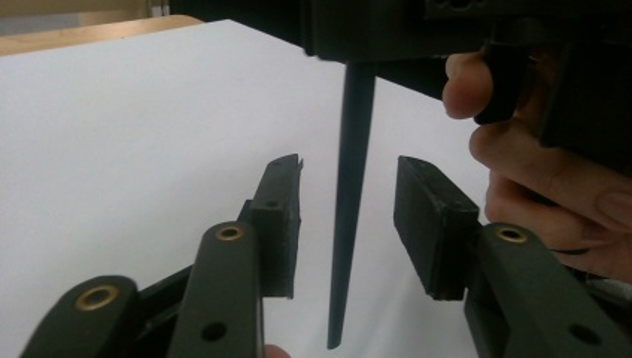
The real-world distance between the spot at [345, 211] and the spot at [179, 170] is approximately nineteen centimetres.
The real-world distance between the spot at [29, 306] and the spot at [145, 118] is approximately seventeen centimetres.
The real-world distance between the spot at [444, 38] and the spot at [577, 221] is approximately ten centimetres.
